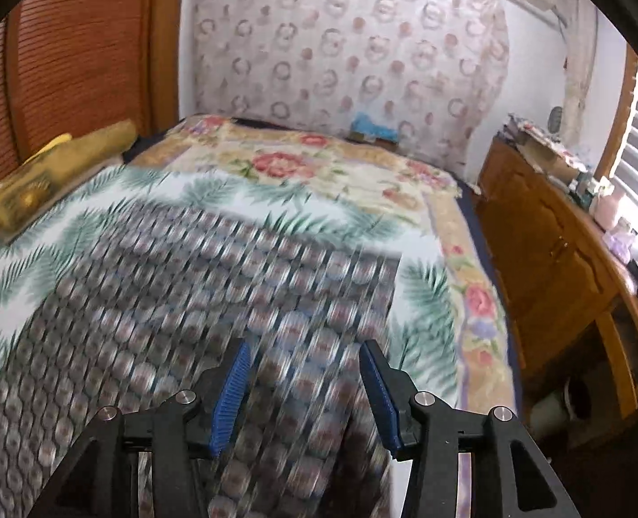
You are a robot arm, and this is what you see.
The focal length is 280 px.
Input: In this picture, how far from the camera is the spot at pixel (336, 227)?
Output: 28.8 cm
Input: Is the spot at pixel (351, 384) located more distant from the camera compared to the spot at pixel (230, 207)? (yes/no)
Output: No
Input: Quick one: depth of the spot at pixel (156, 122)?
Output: 108.8 cm
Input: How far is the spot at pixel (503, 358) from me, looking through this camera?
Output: 49.8 cm
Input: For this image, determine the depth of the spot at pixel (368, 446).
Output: 11.8 cm
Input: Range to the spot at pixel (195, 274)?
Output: 20.3 cm
